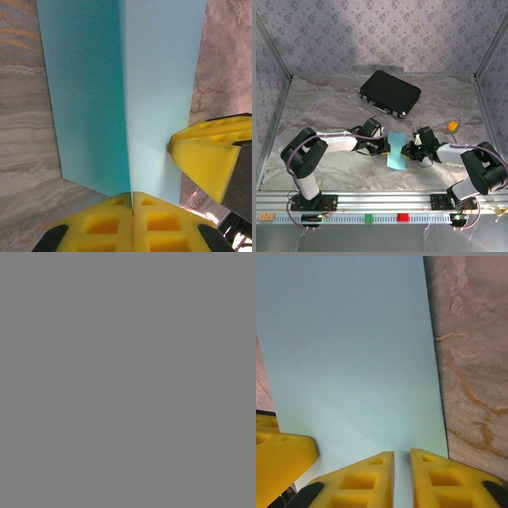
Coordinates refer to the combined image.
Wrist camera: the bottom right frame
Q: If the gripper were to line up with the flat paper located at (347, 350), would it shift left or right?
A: left
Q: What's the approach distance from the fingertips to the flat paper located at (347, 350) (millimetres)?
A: 21
